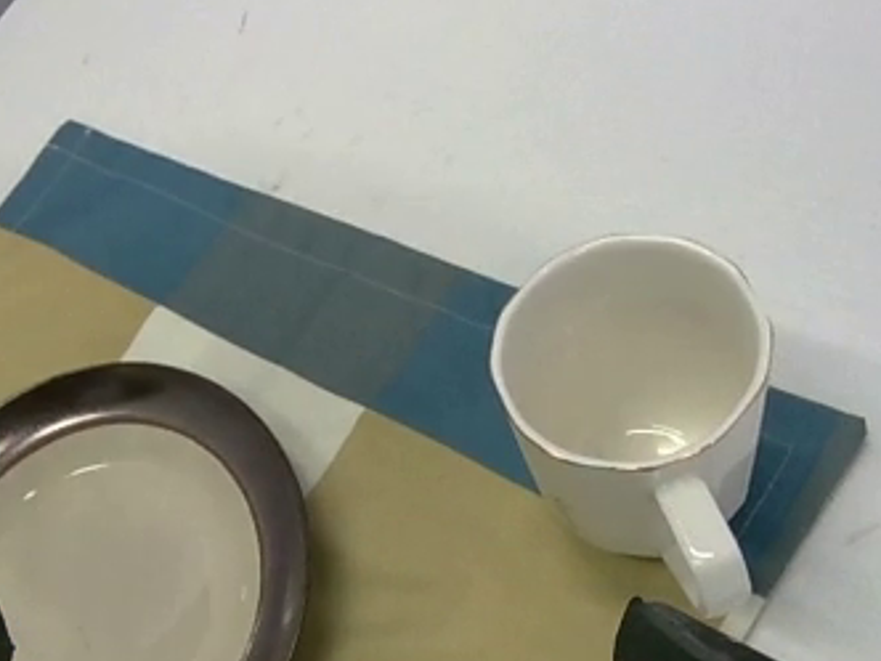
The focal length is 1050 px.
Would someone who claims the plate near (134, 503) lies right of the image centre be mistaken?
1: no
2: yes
2

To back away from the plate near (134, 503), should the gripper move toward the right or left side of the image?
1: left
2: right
2

